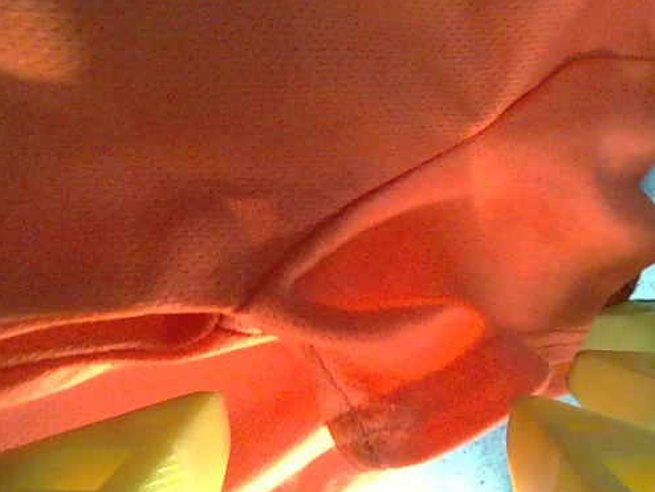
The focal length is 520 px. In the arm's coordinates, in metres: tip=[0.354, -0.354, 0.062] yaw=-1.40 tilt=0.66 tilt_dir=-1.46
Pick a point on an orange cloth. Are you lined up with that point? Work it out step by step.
Orange cloth: at (362, 138)
Spot straight below the gripper: (325, 377)
Offset right in the picture ≈ 0.021 m
Offset up in the picture ≈ 0.041 m
Picture right, in the arm's axes = (cos(yaw), sin(yaw)) = (cos(-1.40), sin(-1.40)) = (0.170, -0.985)
Picture up, in the arm's axes = (-sin(yaw), cos(yaw)) = (0.985, 0.170)
Move = offset right × picture right + offset up × picture up = 0.021 × (0.170, -0.985) + 0.041 × (0.985, 0.170) = (0.044, -0.014) m
New position = tip + move = (0.354, -0.354) + (0.044, -0.014) = (0.398, -0.368) m
Length of the move = √(0.044² + (-0.014)²) = 0.046 m
Lined up (within 0.02 m)? 0.046 ≥ 0.02, so no
